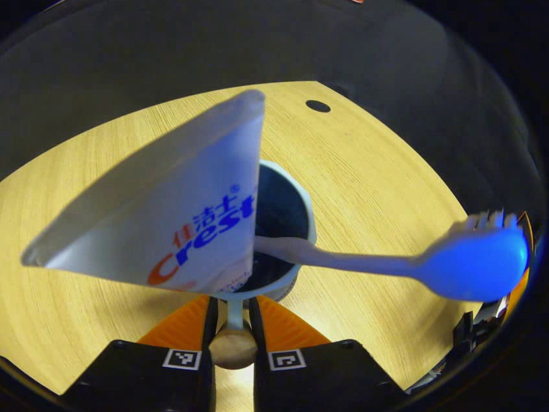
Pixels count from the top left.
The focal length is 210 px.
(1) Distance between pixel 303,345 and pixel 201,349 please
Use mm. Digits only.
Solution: 42
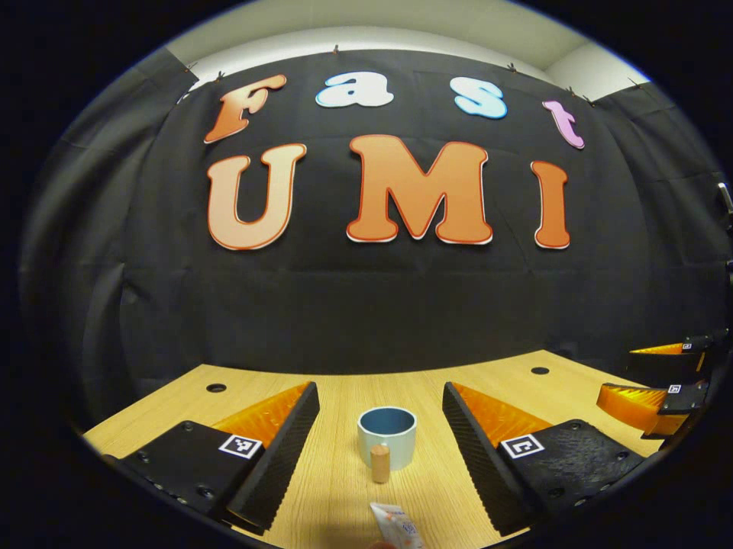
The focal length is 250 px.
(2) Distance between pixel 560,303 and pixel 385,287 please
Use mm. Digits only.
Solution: 539
